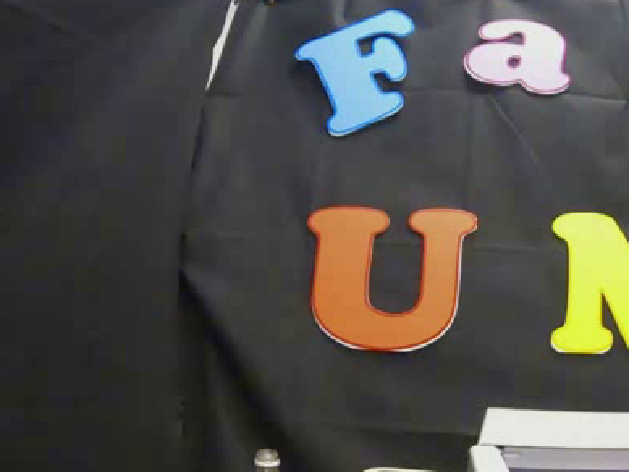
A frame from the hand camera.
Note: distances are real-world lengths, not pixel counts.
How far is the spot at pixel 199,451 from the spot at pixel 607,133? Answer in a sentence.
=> I'd say 1.124m.
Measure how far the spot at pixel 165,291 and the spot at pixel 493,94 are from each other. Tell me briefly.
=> Straight line: 0.799m.
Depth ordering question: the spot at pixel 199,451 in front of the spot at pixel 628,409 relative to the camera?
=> no
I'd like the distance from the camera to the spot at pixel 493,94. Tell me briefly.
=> About 1.002m from the camera.
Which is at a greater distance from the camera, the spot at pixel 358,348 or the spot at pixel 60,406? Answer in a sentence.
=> It's the spot at pixel 358,348.
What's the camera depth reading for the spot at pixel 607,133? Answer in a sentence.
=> It's roughly 0.911m from the lens.
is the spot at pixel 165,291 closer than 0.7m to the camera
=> no
